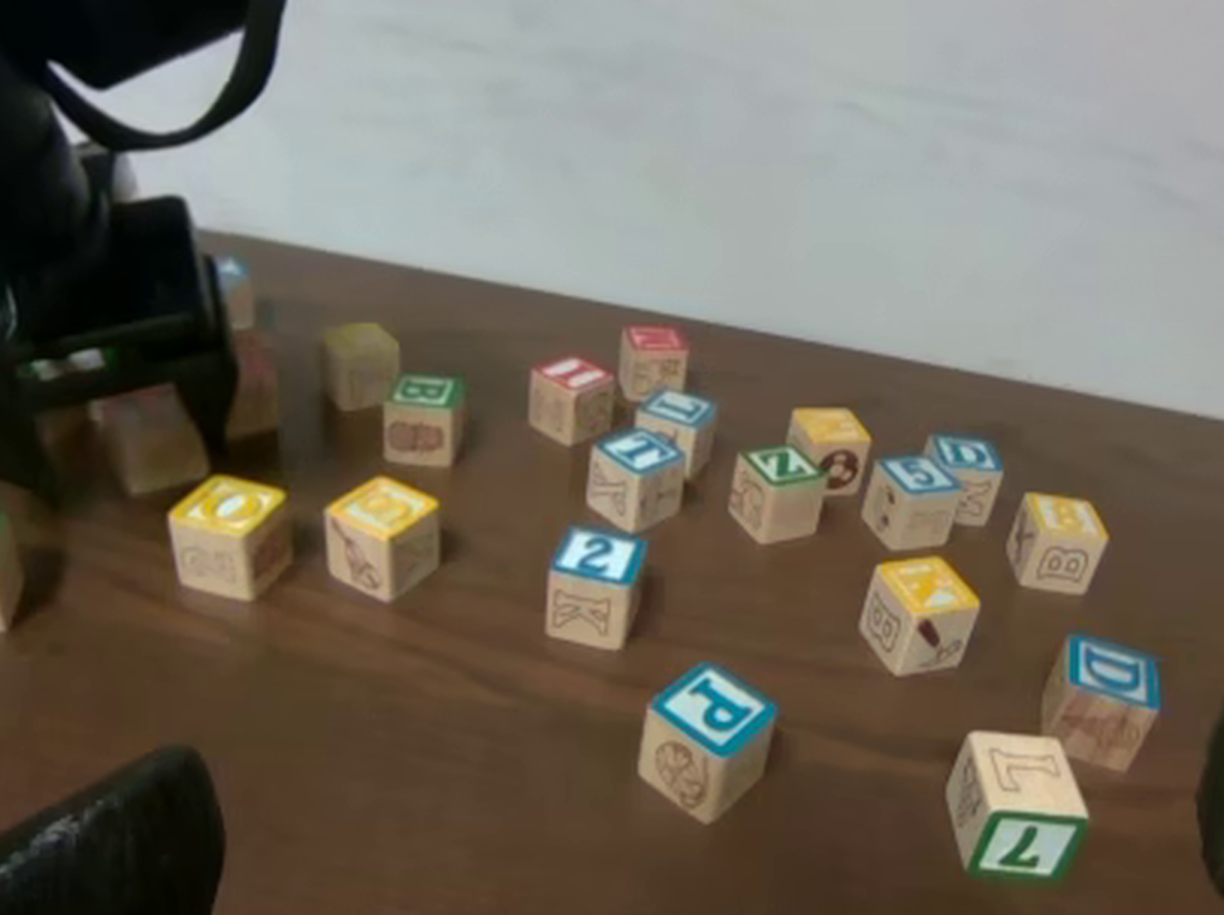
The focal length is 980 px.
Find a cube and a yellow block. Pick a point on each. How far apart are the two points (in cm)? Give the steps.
Cube: at (926, 605), depth ≈ 36.0 cm
Yellow block: at (225, 508), depth ≈ 34.6 cm
Difference across the image ≈ 25.4 cm
Depth difference = 36.0 − 34.6 = 1.4 cm
Distance = √(difference across the image² + depth difference²) = √(25.4² + 1.4²) = 25.4 cm
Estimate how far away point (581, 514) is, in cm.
42.9
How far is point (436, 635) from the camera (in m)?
0.35
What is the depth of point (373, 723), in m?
0.32
